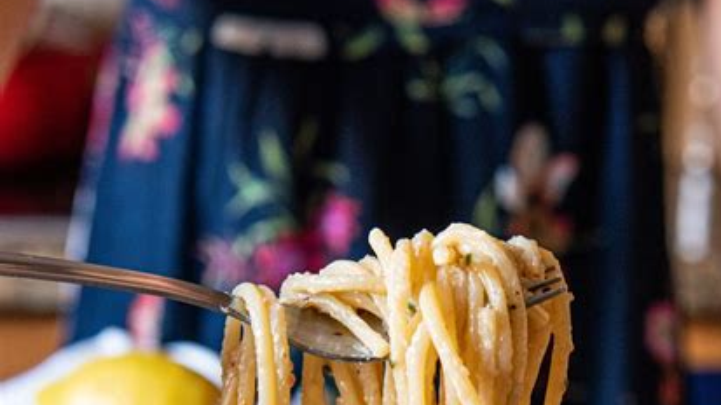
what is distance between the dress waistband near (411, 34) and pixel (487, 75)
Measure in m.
0.05 meters.
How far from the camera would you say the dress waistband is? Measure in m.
1.24 meters.
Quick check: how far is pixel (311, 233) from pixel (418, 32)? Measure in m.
0.14 meters.
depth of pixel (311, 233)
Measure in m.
1.28 meters.
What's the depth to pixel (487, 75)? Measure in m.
1.26 meters.
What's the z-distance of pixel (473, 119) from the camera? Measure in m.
1.27 meters.
